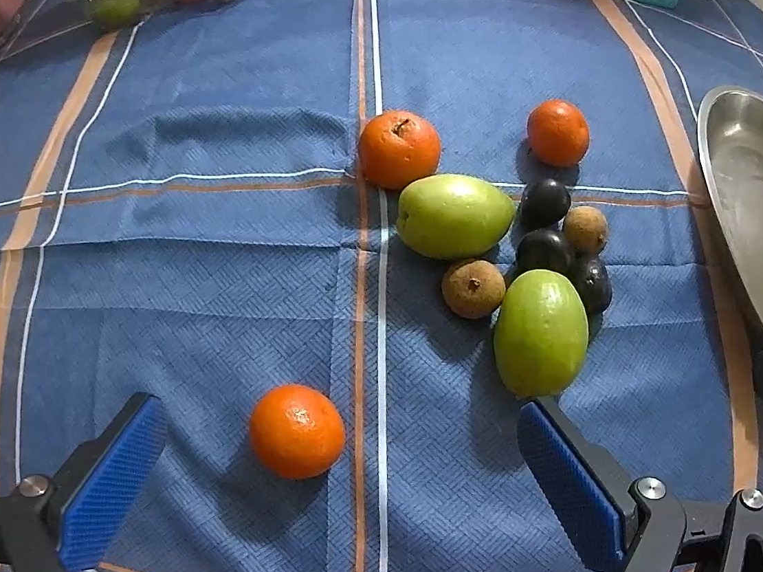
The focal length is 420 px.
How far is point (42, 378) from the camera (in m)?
0.19
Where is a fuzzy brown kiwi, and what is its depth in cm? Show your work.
Location: (474, 289)
Edges: (473, 260), (473, 318)
Apparent span = 318 − 260 = 58 px
Actual span ≈ 2.4 cm
Distance from the camera = focal length × actual span ÷ apparent span = 420 × 2.4 ÷ 58 = 17.4 cm
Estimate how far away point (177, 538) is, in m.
0.15
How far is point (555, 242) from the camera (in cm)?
16.7
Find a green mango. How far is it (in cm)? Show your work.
Location: (451, 218)
Edges: (450, 259), (460, 175)
Apparent span = √((460 − 450)² + (259 − 175)²) = 85 px
Actual span ≈ 3.6 cm
Distance from the camera = focal length × actual span ÷ apparent span = 420 × 3.6 ÷ 85 = 17.8 cm
